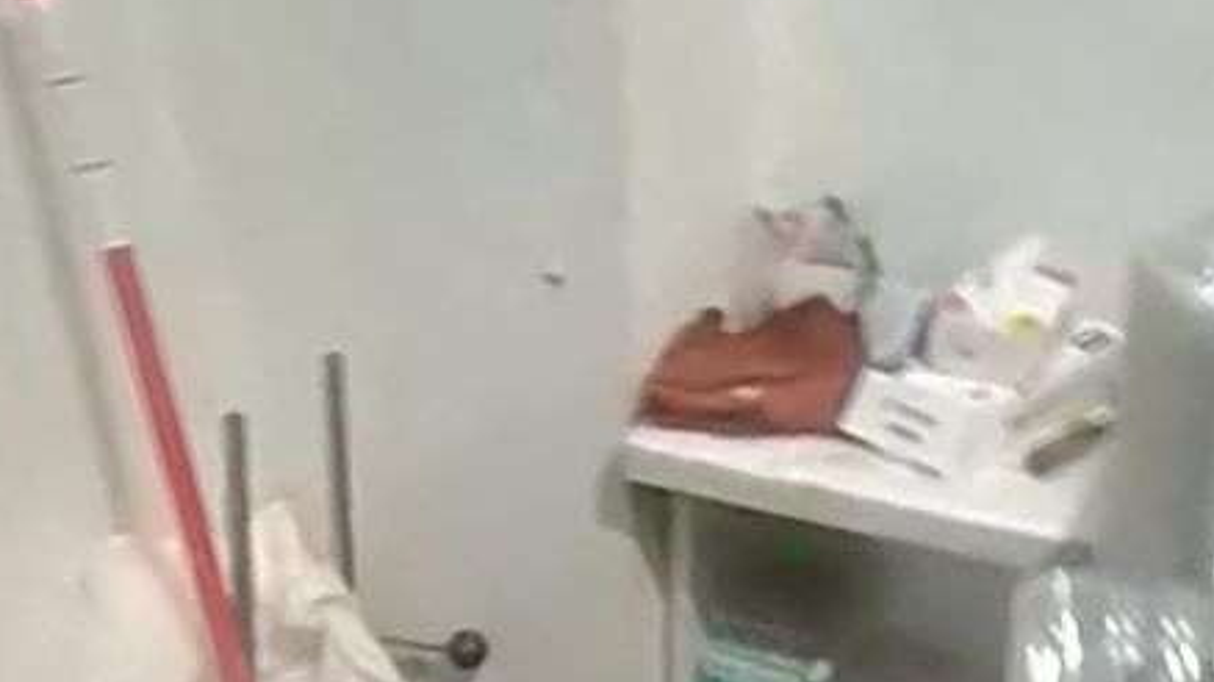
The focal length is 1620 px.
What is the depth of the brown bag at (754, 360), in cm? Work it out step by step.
Endpoints: (648, 370), (865, 365)
Physical size ≈ 17.7 cm
Size in the image = sqrt((865 - 648)^2 + (370 - 365)^2) = 217 px
Depth = focal length * physical size / size in the image = 1620 * 17.7 / 217 = 132.1 cm
